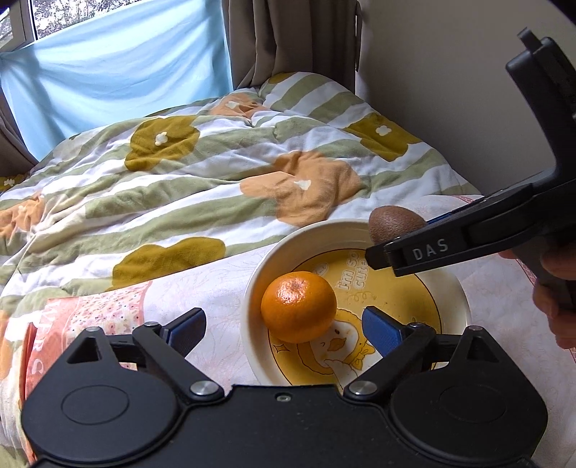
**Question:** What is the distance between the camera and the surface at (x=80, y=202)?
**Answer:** Approximately 60.4 centimeters

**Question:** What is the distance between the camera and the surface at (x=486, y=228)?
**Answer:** Approximately 8.7 centimeters

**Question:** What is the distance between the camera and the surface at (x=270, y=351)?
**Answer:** Approximately 20.8 centimeters

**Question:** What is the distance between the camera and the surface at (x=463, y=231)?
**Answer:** Approximately 9.5 centimeters

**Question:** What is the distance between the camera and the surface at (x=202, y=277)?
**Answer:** Approximately 27.9 centimeters

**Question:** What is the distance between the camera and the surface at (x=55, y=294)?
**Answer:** Approximately 46.2 centimeters

